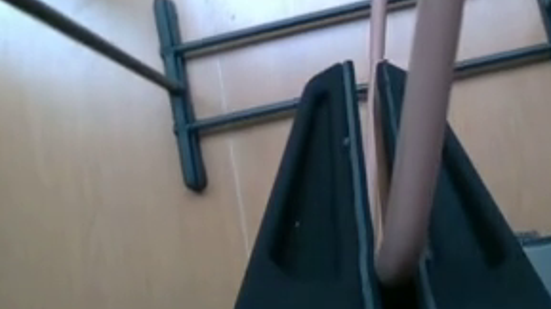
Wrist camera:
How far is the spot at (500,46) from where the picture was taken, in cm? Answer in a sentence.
The depth of the spot at (500,46) is 113.4 cm.
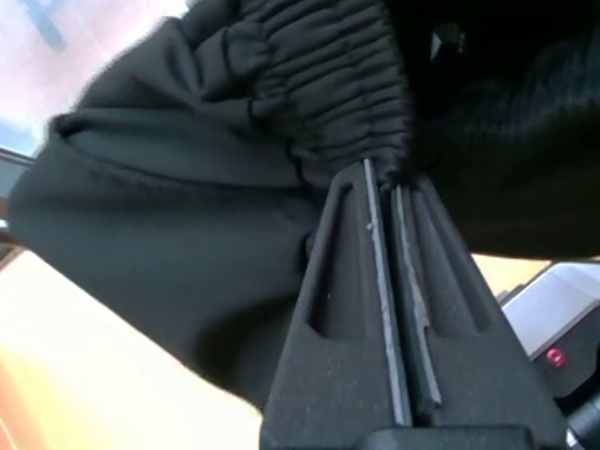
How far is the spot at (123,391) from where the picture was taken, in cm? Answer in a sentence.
The depth of the spot at (123,391) is 136.2 cm.
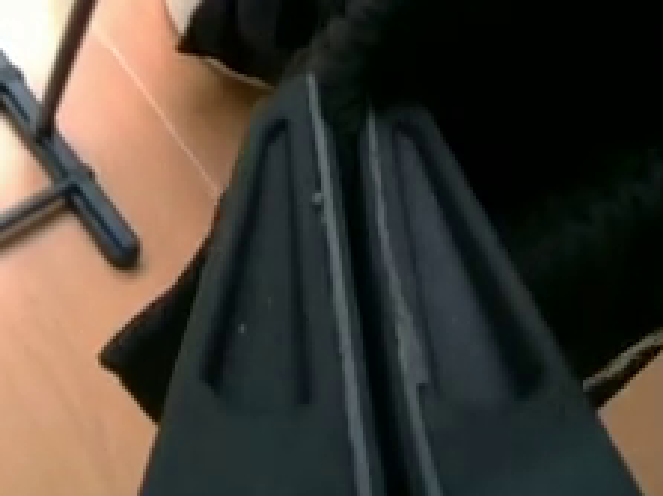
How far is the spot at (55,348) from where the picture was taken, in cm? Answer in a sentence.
The depth of the spot at (55,348) is 111.4 cm.
